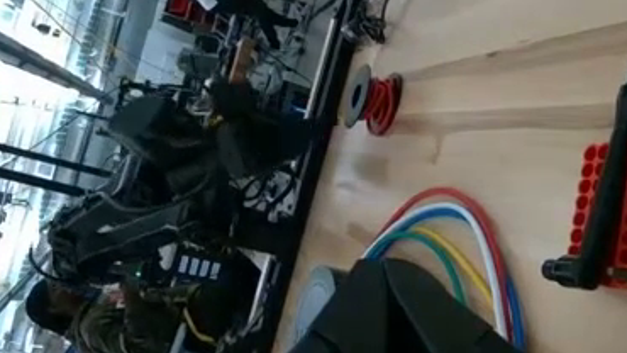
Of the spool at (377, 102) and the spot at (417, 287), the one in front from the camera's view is the spot at (417, 287).
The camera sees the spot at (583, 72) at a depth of 29 centimetres.
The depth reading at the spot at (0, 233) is 445 centimetres.
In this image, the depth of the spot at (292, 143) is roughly 59 centimetres.
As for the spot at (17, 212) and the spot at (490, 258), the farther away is the spot at (17, 212).
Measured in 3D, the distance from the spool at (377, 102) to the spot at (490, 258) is 27 centimetres.
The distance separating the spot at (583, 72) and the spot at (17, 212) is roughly 489 centimetres.
